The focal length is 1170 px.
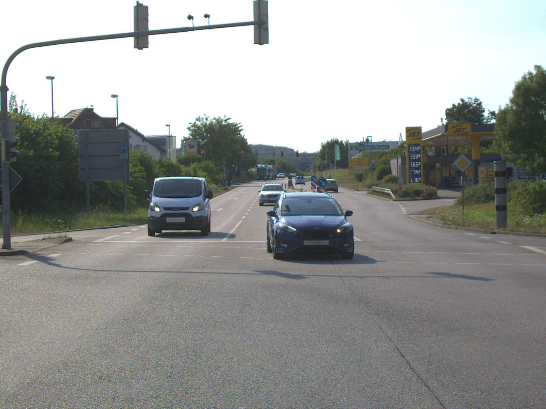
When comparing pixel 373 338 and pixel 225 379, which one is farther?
pixel 373 338

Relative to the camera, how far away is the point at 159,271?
21732 millimetres

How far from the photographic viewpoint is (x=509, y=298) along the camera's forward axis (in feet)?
55.3

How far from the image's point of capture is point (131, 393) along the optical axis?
897 cm

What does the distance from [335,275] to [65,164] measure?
36838 mm

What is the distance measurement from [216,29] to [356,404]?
22.5 meters

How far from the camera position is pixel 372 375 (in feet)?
32.4

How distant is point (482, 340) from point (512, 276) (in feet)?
28.9

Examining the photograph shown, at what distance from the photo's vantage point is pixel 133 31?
30.4 meters

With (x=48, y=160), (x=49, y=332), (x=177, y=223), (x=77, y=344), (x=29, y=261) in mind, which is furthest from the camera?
(x=48, y=160)

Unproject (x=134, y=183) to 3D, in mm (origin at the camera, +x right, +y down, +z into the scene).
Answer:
(-7874, -1168, 66804)

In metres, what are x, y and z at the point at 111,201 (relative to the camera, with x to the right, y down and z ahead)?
(-9.04, -0.14, 65.39)

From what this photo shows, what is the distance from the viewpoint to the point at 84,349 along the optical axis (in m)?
11.4

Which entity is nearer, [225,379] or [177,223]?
[225,379]

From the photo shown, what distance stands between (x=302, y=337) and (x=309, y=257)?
14087 millimetres

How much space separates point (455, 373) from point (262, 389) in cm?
180

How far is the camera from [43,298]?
16.7 metres

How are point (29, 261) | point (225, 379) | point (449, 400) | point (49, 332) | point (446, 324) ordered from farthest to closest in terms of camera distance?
point (29, 261)
point (446, 324)
point (49, 332)
point (225, 379)
point (449, 400)

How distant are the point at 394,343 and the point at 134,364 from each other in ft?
9.70

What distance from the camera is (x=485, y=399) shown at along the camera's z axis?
28.6 feet

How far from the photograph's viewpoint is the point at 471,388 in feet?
30.1

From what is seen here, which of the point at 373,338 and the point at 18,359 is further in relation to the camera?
the point at 373,338

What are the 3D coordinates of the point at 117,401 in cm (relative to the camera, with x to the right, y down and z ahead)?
(-113, 143, 854)
